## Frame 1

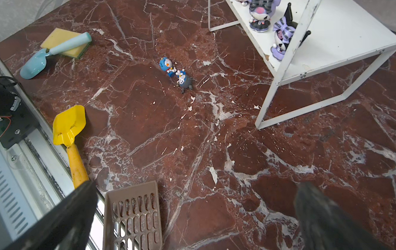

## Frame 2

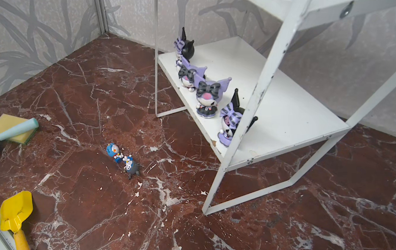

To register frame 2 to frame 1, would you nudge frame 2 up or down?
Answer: up
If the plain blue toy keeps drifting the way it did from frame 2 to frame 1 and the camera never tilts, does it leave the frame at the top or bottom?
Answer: top
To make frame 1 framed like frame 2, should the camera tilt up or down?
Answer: up
